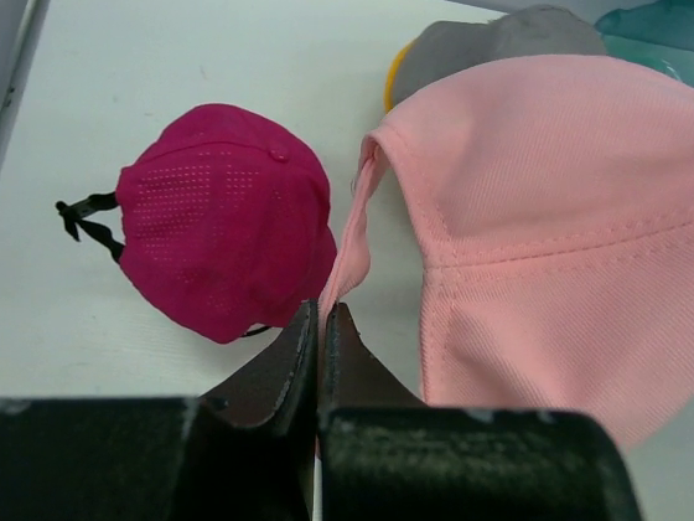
Query: At what distance from the camera does the point at (171,87) appear? Reply in plain English.
Result: Relative to the camera, the point at (171,87) sits at a depth of 581 mm.
Query: what's the real distance the point at (341,457) to the point at (161,86)
Reply in plain English.
Result: Measured in 3D, the distance from the point at (341,457) to the point at (161,86) is 631 mm.
Query: What's the depth of the point at (133,190) in this frame? Reply in plain English.
Result: The camera is separated from the point at (133,190) by 314 mm.
Query: How far does the camera sit from the point at (341,457)? Reply in plain English.
Result: Relative to the camera, the point at (341,457) sits at a depth of 31 mm.
Query: depth check: the point at (217,55) vs the point at (224,364), which is farther
Reply in plain English.
Result: Given the point at (217,55) and the point at (224,364), the farther one from the lens is the point at (217,55).
Query: Determine whether the point at (356,359) or the point at (161,86) is closer to the camera. Reply in plain English.
Result: When the point at (356,359) and the point at (161,86) are compared by distance to the camera, the closer is the point at (356,359).
